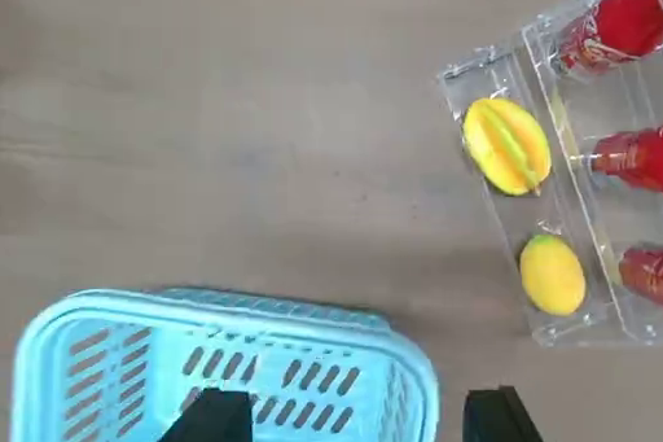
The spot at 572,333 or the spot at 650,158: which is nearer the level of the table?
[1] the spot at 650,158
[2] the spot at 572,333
2

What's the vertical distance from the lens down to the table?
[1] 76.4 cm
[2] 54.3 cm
2

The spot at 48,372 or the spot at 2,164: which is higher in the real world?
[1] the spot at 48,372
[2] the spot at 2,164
1

